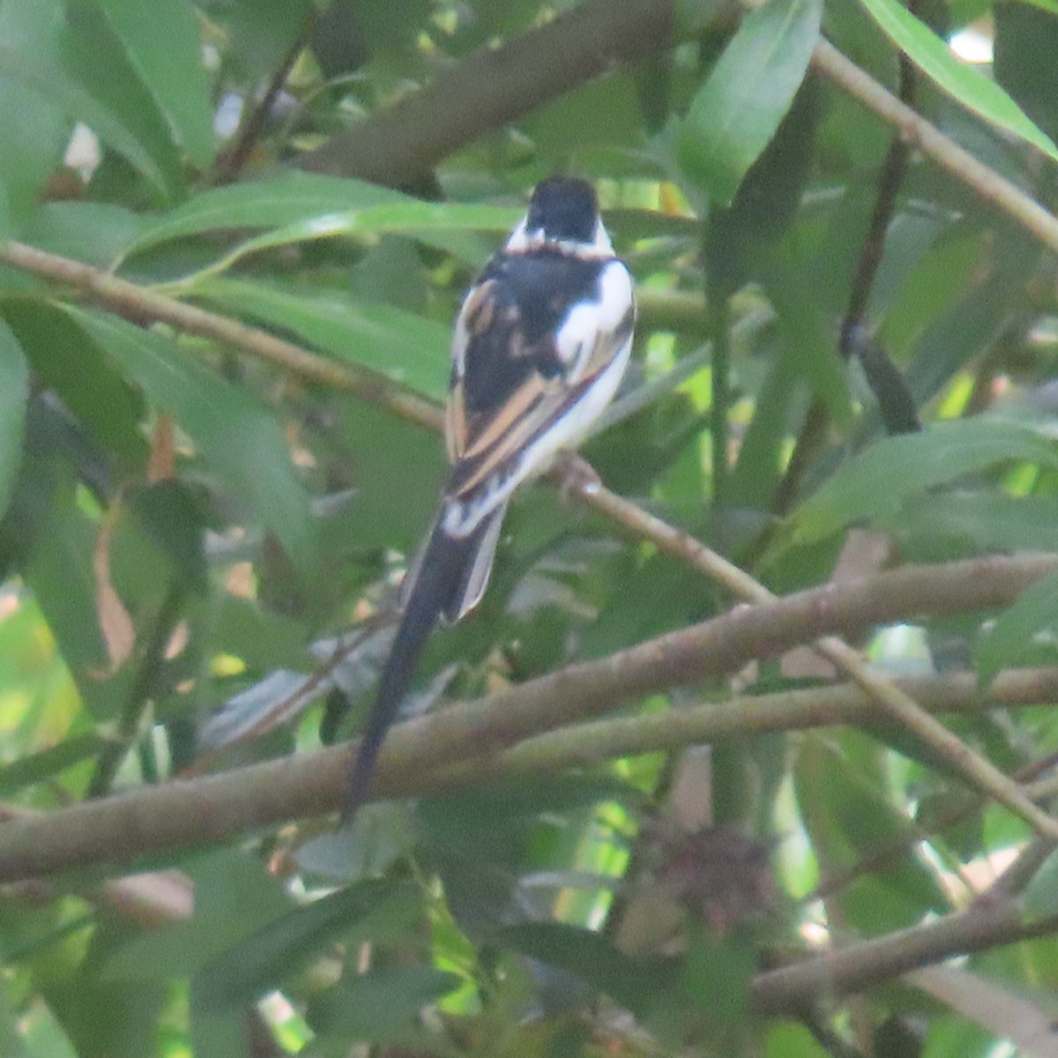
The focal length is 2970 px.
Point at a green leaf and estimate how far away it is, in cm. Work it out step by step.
Pixel: (376, 224)
Edge pixels: (189, 279), (519, 212)
Span in the image = sqrt((519 - 189)**2 + (279 - 212)**2) = 337 px
Real span ~ 7.7 cm
Distance = focal length * real span / span in the image = 2970 * 7.7 / 337 = 67.9 cm
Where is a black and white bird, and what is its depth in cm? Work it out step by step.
Pixel: (512, 409)
Edge pixels: (348, 816), (592, 187)
Span in the image = sqrt((592 - 348)**2 + (816 - 187)**2) = 675 px
Real span ~ 19.7 cm
Distance = focal length * real span / span in the image = 2970 * 19.7 / 675 = 86.7 cm
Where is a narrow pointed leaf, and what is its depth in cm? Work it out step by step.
Pixel: (212, 424)
Edge pixels: (70, 306), (310, 554)
Span in the image = sqrt((310 - 70)**2 + (554 - 306)**2) = 345 px
Real span ~ 8.5 cm
Distance = focal length * real span / span in the image = 2970 * 8.5 / 345 = 73.2 cm
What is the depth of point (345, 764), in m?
0.738
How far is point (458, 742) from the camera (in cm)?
72.6
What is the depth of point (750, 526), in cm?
81.5
